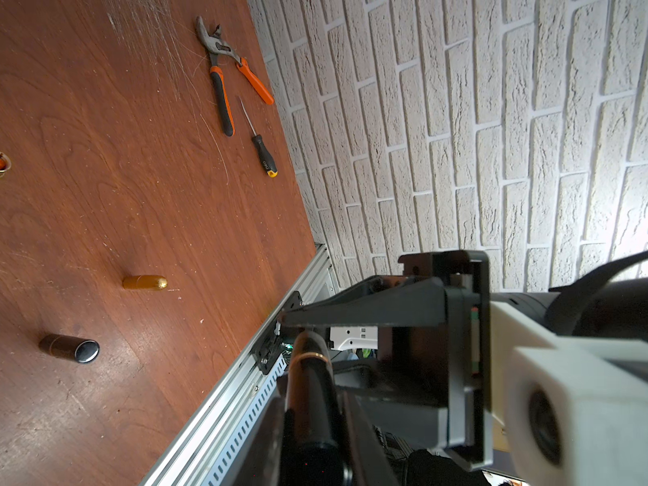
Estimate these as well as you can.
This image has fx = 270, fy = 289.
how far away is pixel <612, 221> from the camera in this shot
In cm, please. 55.9 cm
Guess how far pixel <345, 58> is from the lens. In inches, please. 24.3 in
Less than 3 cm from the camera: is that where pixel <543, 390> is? no
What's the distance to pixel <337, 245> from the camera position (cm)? 83.6 cm
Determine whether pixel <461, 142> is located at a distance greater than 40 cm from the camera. yes
